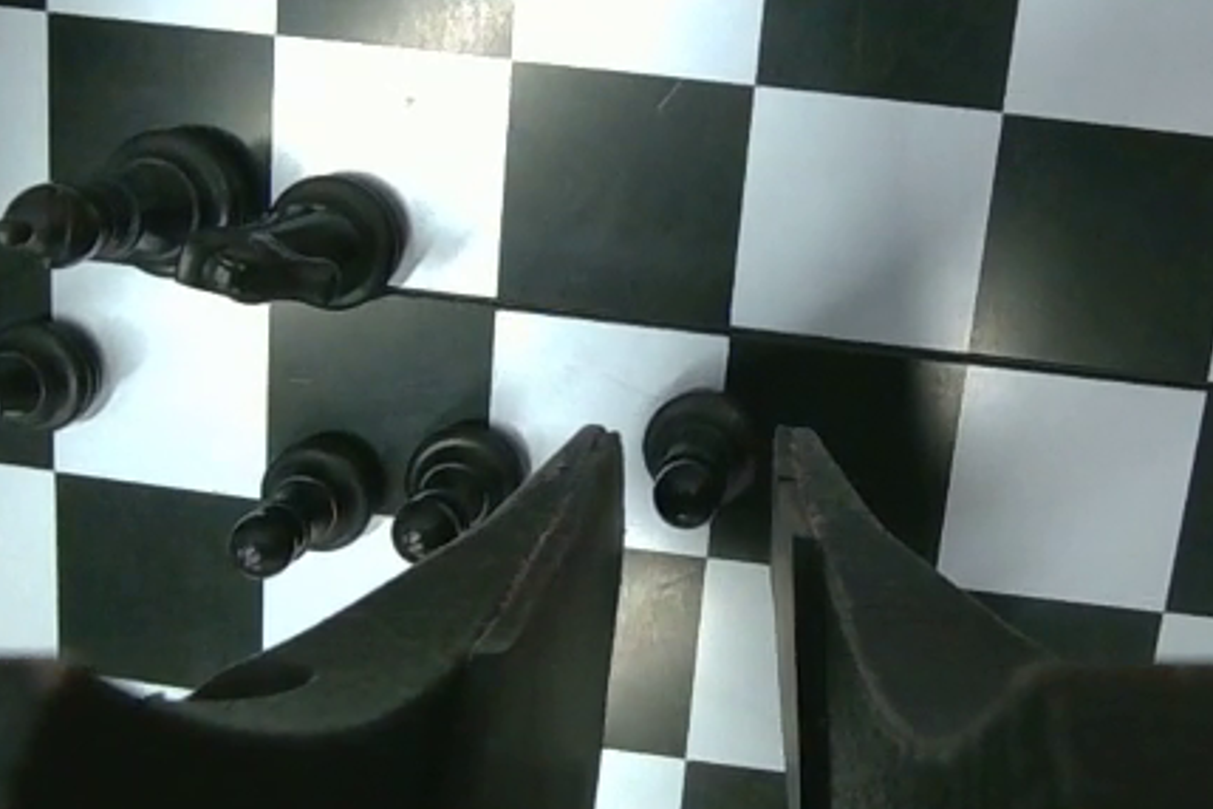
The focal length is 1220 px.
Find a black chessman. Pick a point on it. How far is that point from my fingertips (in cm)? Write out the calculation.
Where the fingertips would meet: pixel (695, 455), depth ≈ 14.9 cm
Black chessman: pixel (326, 479), depth ≈ 16.3 cm
Ahead = object depth - fingertip depth = 16.3 - 14.9 = 1.4 cm
Right of the fingertips ≈ -5.0 cm
Down from the fingertips ≈ 0.5 cm
Straight-line distance = sqrt(ahead^2 + right^2 + down^2) = sqrt(1.4^2 + (-5.0)^2 + 0.5^2) = 5.2 cm
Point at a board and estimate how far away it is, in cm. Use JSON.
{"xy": [1033, 125], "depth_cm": 15.3}
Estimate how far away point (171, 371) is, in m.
0.168
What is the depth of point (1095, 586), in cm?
16.5
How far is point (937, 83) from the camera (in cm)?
15.3
